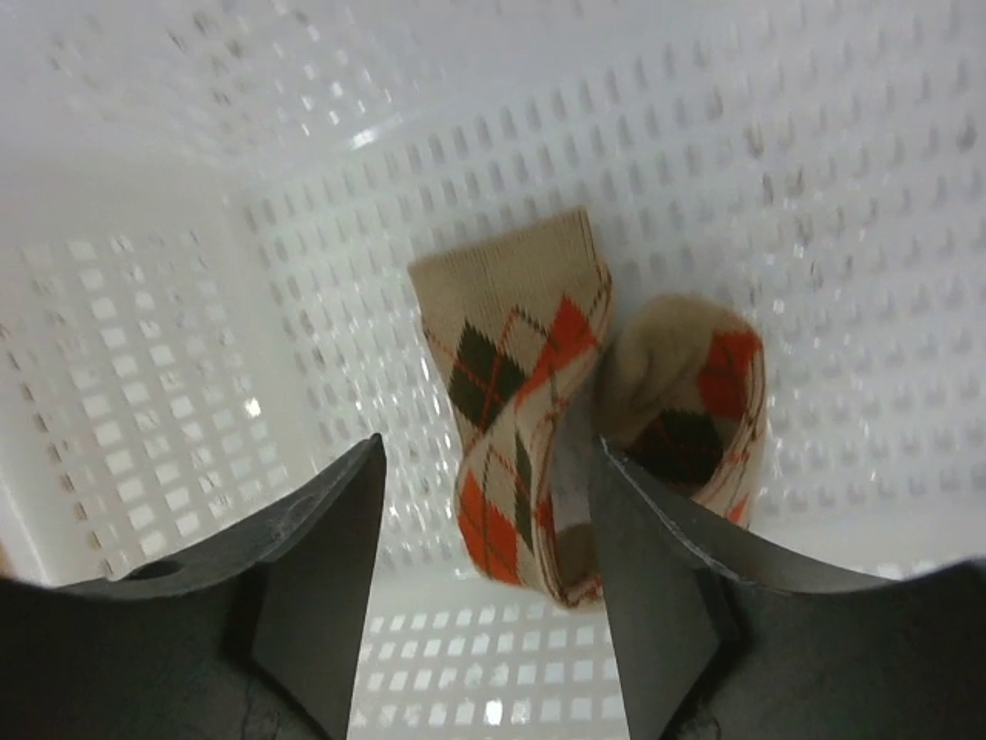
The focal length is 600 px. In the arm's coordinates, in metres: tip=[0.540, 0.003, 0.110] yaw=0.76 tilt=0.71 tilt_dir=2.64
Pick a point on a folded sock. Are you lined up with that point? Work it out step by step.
Folded sock: pixel (516, 372)
Spot straight below the gripper: (523, 404)
Gap right in the image ≈ -0.008 m
Gap up in the image ≈ 0.005 m
Image right, in the arm's axes = (cos(yaw), sin(yaw)) = (cos(0.76), sin(0.76)) = (0.725, 0.689)
Image up, in the arm's axes = (-sin(yaw), cos(yaw)) = (-0.689, 0.725)
Move = gap right · image right + gap up · image up = -0.008 · (0.725, 0.689) + 0.005 · (-0.689, 0.725) = (-0.009, -0.002) m
Goal = tip + move = (0.540, 0.003) + (-0.009, -0.002) = (0.531, 0.001) m
Length of the move = √((-0.009)² + (-0.002)²) = 0.009 m
Lined up (within 0.02 m)? 0.009 < 0.02, so yes
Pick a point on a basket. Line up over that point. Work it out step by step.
Basket: pixel (156, 309)
Spot straight below the gripper: (523, 404)
Gap right in the image ≈ -0.139 m
Gap up in the image ≈ 0.030 m
Image right, in the arm's axes = (cos(yaw), sin(yaw)) = (cos(0.76), sin(0.76)) = (0.725, 0.689)
Image up, in the arm's axes = (-sin(yaw), cos(yaw)) = (-0.689, 0.725)
Move = gap right · image right + gap up · image up = -0.139 · (0.725, 0.689) + 0.030 · (-0.689, 0.725) = (-0.121, -0.074) m
Goal = tip + move = (0.540, 0.003) + (-0.121, -0.074) = (0.419, -0.071) m
Length of the move = √((-0.121)² + (-0.074)²) = 0.142 m
Already lined up (within 0.02 m)? 0.142 ≥ 0.02, so no
